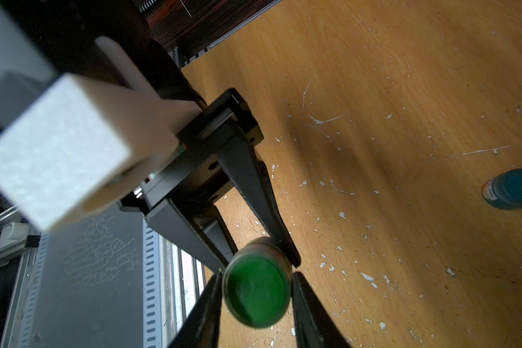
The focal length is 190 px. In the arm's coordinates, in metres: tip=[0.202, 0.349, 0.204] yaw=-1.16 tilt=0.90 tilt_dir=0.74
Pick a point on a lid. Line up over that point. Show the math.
Lid: pixel (256, 292)
Going straight down, the gripper lands at: (252, 283)
Offset right in the picture ≈ 0.005 m
Offset up in the picture ≈ -0.002 m
Picture right, in the arm's axes = (cos(yaw), sin(yaw)) = (cos(-1.16), sin(-1.16)) = (0.399, -0.917)
Picture up, in the arm's axes = (-sin(yaw), cos(yaw)) = (0.917, 0.399)
Move = offset right * picture right + offset up * picture up = 0.005 * (0.399, -0.917) + (-0.002) * (0.917, 0.399) = (0.000, -0.005) m
Target = tip + move = (0.202, 0.349) + (0.000, -0.005) = (0.202, 0.344) m
Length of the move = sqrt(0.000^2 + (-0.005)^2) = 0.005 m
Lined up to begin with (within 0.02 m)? 0.005 < 0.02, so yes
